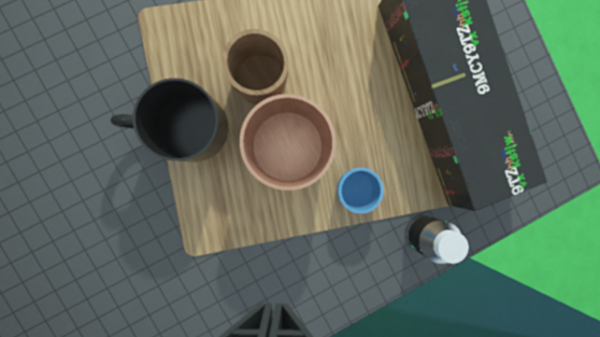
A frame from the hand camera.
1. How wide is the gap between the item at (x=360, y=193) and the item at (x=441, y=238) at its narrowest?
51 mm
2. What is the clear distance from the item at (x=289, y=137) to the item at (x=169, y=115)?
23 mm
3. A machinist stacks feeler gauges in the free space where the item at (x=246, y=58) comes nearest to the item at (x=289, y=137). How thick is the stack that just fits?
6 mm
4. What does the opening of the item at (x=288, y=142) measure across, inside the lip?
83 mm
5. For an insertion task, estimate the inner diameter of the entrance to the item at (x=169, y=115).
72 mm
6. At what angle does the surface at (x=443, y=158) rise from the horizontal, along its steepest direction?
90 deg
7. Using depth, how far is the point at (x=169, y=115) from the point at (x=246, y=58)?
105 mm
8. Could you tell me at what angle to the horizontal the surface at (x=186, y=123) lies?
0 deg
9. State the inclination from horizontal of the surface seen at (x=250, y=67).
1 deg
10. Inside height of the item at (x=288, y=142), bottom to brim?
79 mm
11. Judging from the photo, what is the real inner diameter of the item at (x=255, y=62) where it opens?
53 mm
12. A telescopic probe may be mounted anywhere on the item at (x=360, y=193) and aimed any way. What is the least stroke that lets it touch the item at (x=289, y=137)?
24 mm
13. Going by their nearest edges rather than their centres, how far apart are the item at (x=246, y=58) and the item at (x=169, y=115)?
23 mm
